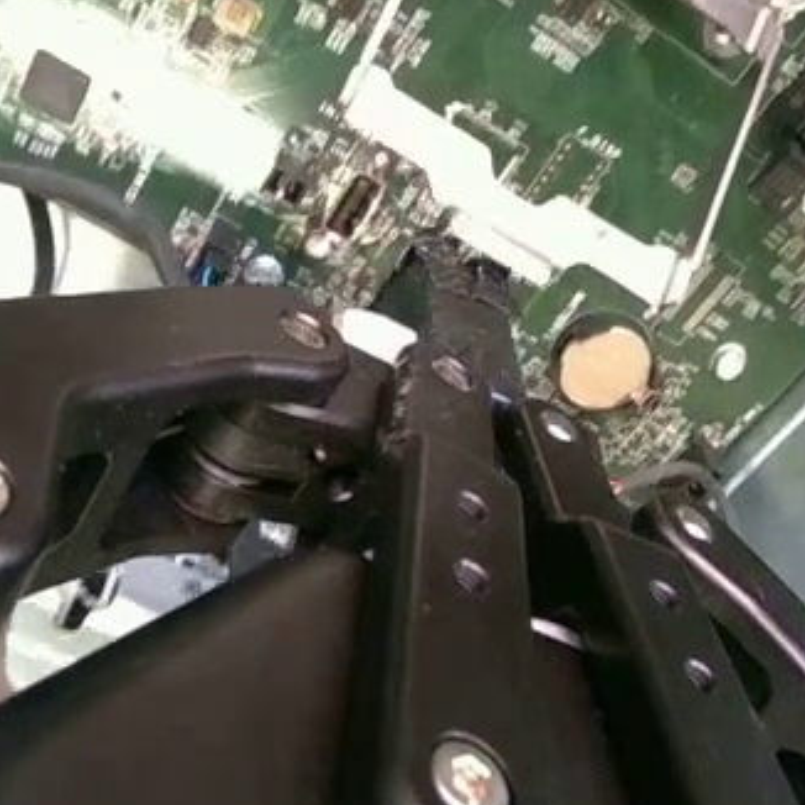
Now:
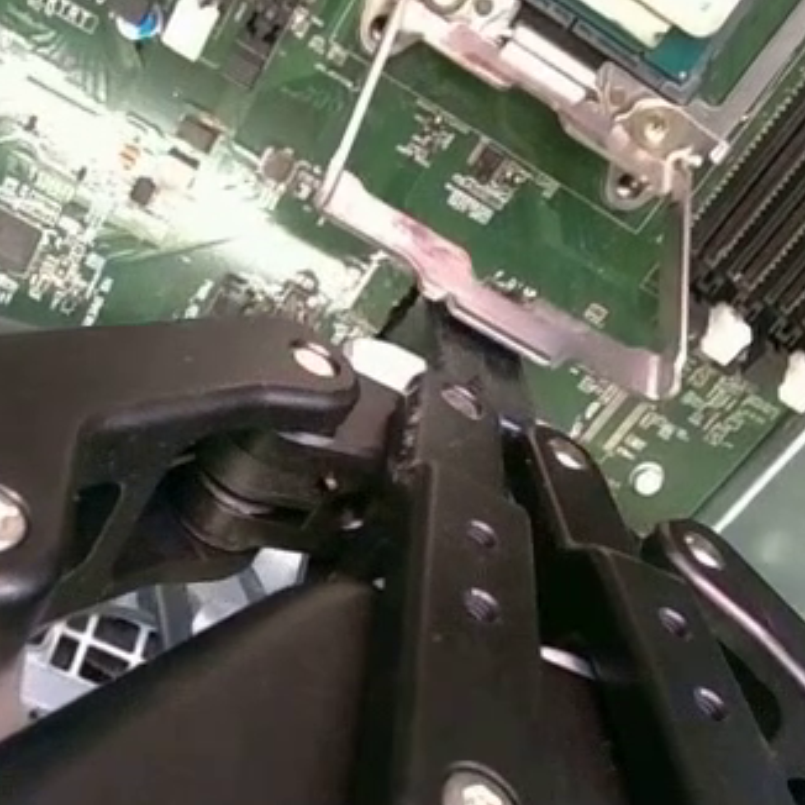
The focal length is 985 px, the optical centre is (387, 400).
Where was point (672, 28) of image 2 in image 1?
out of view
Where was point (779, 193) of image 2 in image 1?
out of view
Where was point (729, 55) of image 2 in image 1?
out of view
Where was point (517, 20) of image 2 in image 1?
out of view
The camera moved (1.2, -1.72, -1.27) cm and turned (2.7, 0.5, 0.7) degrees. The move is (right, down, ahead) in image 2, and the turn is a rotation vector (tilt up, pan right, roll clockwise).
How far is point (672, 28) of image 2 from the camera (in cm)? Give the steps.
Same point in image 1: out of view, so can't triangulate
Depth by eye: about 17.1 cm
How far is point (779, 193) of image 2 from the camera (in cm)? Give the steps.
Same point in image 1: out of view, so can't triangulate
Depth by eye: about 19.1 cm
